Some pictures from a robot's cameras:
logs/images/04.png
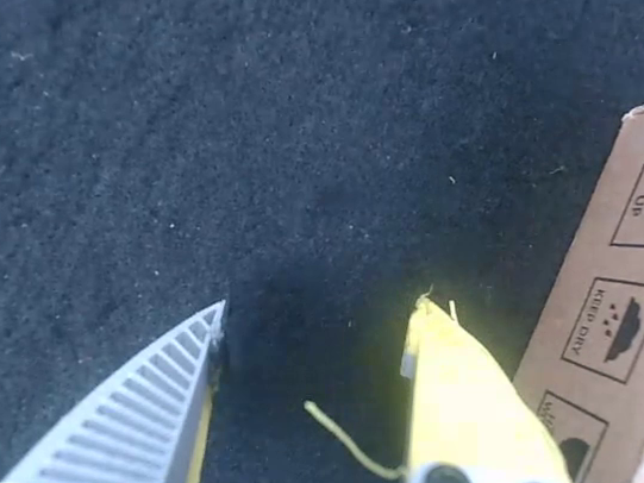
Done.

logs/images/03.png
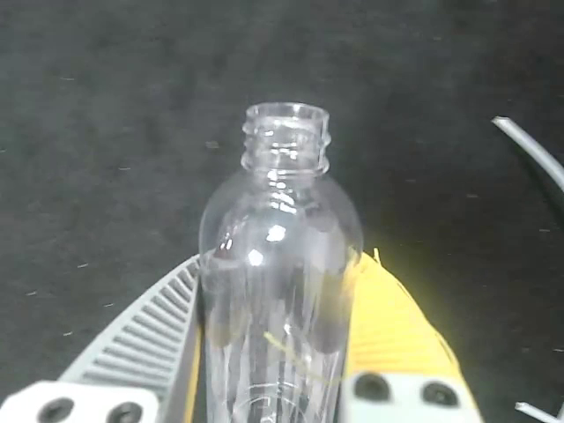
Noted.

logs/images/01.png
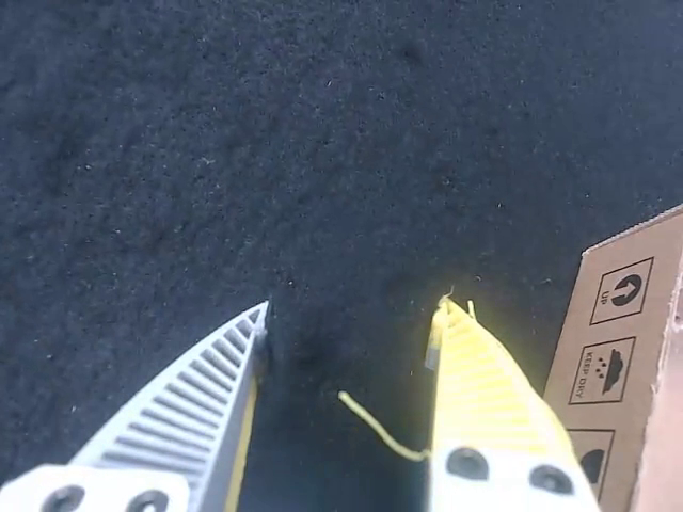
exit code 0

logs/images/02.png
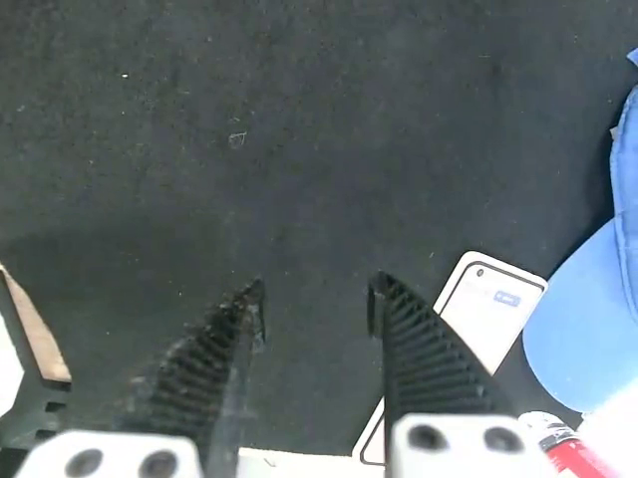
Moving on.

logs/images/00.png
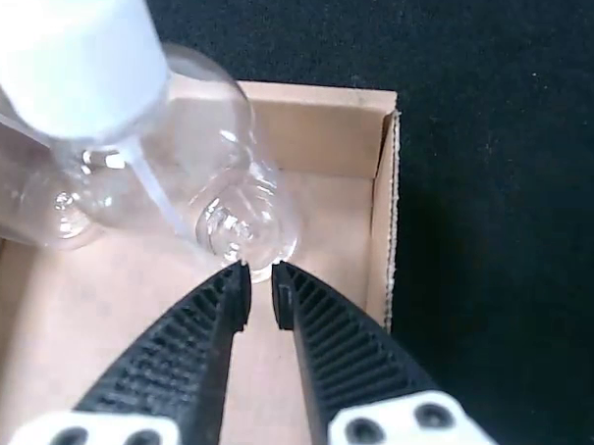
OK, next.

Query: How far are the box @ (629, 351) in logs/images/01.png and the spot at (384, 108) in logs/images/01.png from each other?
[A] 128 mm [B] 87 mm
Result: A
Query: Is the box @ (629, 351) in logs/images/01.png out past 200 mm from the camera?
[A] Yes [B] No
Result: B
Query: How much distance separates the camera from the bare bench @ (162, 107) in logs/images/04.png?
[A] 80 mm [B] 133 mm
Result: B
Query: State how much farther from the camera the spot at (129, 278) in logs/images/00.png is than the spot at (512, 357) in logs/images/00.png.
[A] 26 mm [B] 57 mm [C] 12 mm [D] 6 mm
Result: A
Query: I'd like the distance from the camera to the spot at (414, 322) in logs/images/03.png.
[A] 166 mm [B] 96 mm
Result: B
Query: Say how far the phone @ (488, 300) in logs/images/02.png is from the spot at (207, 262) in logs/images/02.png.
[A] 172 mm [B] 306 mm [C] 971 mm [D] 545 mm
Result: A
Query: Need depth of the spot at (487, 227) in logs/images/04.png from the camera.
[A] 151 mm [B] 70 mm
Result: A
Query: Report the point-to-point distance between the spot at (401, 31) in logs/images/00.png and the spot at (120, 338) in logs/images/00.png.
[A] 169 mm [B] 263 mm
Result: A
